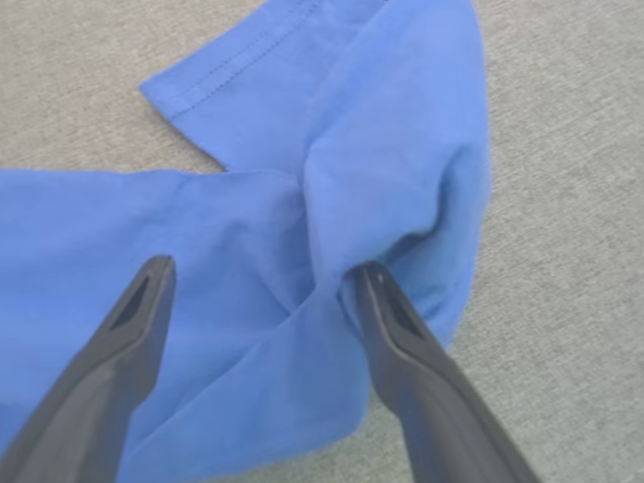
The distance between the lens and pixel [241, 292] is 14.4 centimetres.
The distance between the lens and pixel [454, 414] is 7.3 centimetres.
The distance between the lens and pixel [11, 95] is 17.3 centimetres.
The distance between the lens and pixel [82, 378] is 7.0 centimetres.
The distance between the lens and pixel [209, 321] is 14.0 centimetres.
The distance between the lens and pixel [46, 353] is 13.5 centimetres.
